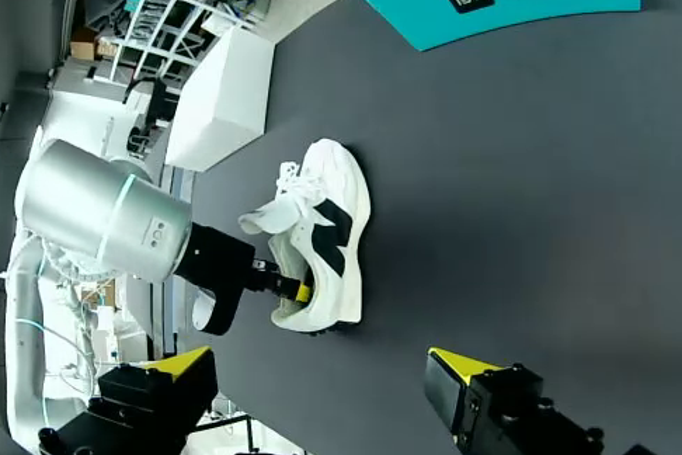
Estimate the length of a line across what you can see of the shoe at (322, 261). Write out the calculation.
Real span ≈ 24.4 cm
Edges: (289, 163), (342, 321)
Span in pixels = √((342 - 289)² + (321 - 163)²) = 167 px
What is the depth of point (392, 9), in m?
0.287
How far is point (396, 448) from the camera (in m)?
0.347
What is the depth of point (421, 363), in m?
0.344
